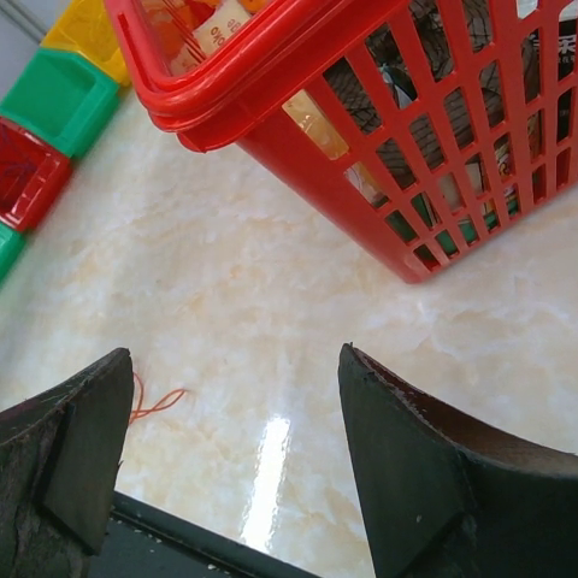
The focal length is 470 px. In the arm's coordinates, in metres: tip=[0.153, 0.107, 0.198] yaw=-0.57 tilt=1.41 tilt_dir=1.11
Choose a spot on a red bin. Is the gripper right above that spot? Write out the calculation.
Red bin: at (429, 121)
Going straight down, the gripper lands at: (408, 451)
Error right in the image ≈ 0.069 m
Error up in the image ≈ 0.099 m
Image right, in the arm's axes = (cos(yaw), sin(yaw)) = (cos(-0.57), sin(-0.57)) = (0.842, -0.540)
Image up, in the arm's axes = (-sin(yaw), cos(yaw)) = (0.540, 0.842)
Move = error right × image right + error up × image up = 0.069 × (0.842, -0.540) + 0.099 × (0.540, 0.842) = (0.112, 0.046) m
Target = tip + move = (0.153, 0.107) + (0.112, 0.046) = (0.265, 0.153) m
Distance to move = √(0.112² + 0.046²) = 0.121 m
Lined up (within 0.02 m)? 0.121 ≥ 0.02, so no
